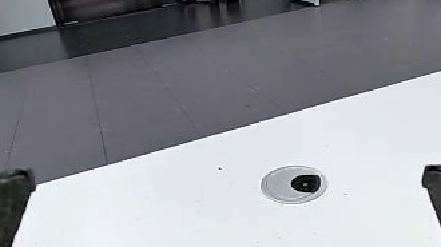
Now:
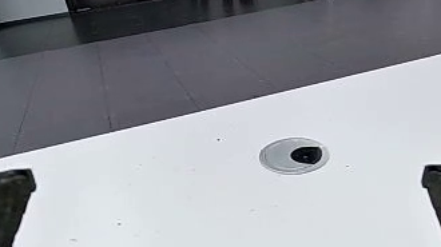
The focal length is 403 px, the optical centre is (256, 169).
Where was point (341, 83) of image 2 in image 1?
[337, 106]
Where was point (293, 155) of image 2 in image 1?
[293, 183]
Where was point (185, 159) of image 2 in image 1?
[189, 190]
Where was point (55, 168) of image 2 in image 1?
[56, 201]
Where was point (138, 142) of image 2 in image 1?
[141, 172]
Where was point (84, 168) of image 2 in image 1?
[91, 202]
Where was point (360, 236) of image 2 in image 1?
out of view
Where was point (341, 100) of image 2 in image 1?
[336, 124]
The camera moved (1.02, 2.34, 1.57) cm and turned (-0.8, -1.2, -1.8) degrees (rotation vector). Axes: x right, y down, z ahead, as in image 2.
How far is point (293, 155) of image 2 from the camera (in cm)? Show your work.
In image 1: (293, 183)
Lens distortion: small
With the camera's turn undone = (293, 183) rotated by (0.8, 1.2, 1.8) degrees = (301, 179)
Disparity in y = 179 - 155 = 24 px
Pixels from centre = 179 - 169 = 10 px
Depth = (focal length * move down - pixels from centre * move ahead) / disparity = (403 * 2.34 - 10 * 1.57) / 24 = (943.02 - 15.7) / 24 = 927.32 / 24 = 38.6 cm
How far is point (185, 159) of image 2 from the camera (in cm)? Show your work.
In image 1: (189, 190)
Lens distortion: small
With the camera's turn undone = (189, 190) rotated by (0.8, 1.2, 1.8) degrees = (197, 182)
Disparity in y = 182 - 159 = 23 px
Pixels from centre = 182 - 169 = 13 px
Depth = (focal length * move down - pixels from centre * move ahead) / disparity = (403 * 2.34 - 13 * 1.57) / 23 = (943.02 - 20.41) / 23 = 922.61 / 23 = 40.1 cm
